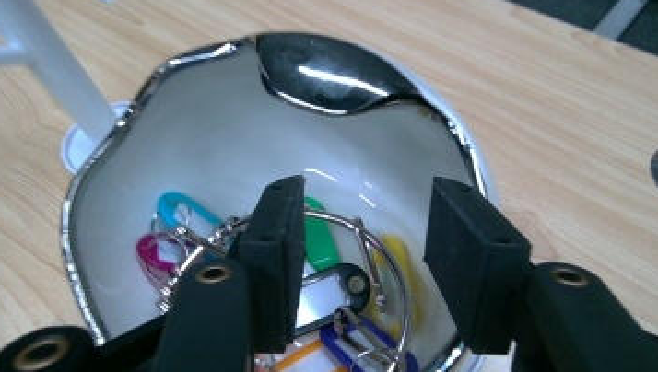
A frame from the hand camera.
Check which of the bowl at pixel [223, 131] and the point at [176, 11] is farther from the camera. Answer: the point at [176, 11]
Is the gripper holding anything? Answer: Nothing clearly gripped
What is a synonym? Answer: A synonym is a word that means the same or nearly the same as another word.
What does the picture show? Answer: A black two-fingered gripper is above a white bowl with a silvery rim, which holds colourful key tags and metal rings on a wood-grain surface.
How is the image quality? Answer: Slightly soft and grainy, adequately lit
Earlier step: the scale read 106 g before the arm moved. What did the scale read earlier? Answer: The scale read 106 g.
